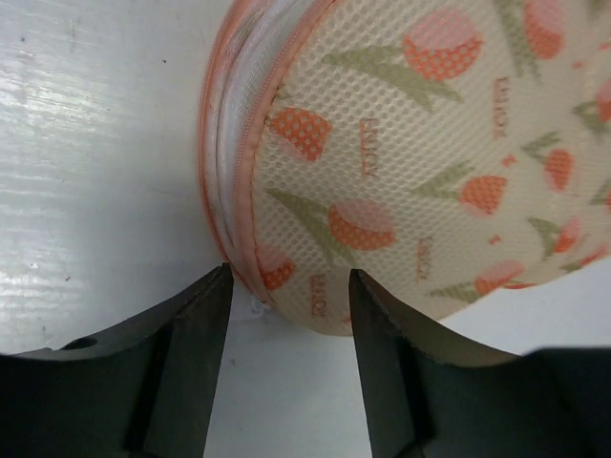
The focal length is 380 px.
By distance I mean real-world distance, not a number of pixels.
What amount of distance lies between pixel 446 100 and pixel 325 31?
5.2 centimetres

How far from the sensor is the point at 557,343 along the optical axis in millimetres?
311

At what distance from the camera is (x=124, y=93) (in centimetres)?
14.0

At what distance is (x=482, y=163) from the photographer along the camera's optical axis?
152 millimetres

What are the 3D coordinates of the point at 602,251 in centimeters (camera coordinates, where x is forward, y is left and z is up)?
(23.1, -18.7, -1.3)

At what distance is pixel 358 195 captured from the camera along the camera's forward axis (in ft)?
0.482

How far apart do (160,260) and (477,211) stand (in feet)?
0.448

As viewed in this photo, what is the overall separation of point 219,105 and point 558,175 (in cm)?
15.8

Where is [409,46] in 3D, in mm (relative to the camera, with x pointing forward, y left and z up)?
(128, -36, 64)

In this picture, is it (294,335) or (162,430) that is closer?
(162,430)

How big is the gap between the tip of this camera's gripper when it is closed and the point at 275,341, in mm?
53

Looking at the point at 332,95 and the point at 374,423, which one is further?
the point at 332,95

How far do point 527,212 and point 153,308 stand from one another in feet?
0.540

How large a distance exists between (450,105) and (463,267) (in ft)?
0.246

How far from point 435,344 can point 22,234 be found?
0.464 ft

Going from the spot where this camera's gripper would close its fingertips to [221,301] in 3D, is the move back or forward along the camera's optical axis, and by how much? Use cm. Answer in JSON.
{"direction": "back", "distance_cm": 2.0}

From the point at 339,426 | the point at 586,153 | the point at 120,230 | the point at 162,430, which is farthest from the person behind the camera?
the point at 339,426

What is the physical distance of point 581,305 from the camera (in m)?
0.320

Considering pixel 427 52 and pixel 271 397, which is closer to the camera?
pixel 427 52

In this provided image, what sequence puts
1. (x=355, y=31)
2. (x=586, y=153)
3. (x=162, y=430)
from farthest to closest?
1. (x=586, y=153)
2. (x=355, y=31)
3. (x=162, y=430)

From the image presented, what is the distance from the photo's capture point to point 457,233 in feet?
0.535

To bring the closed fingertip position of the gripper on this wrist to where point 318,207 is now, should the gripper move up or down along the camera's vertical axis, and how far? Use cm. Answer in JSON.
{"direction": "up", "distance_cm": 2.7}

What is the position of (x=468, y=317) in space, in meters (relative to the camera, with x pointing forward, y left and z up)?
(0.252, -0.111, -0.058)

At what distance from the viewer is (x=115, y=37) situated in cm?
13.6

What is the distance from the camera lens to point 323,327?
0.171 m

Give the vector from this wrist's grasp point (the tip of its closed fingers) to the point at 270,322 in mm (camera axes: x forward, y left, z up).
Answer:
(34, 10, -27)

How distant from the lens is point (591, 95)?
173 mm
